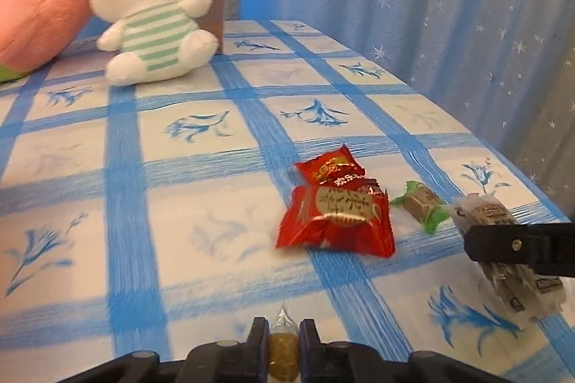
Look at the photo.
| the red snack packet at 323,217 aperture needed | 1.4 in |
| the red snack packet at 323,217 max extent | 2.5 in |
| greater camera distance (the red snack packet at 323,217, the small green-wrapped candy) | the small green-wrapped candy |
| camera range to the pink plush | 12.6 in |
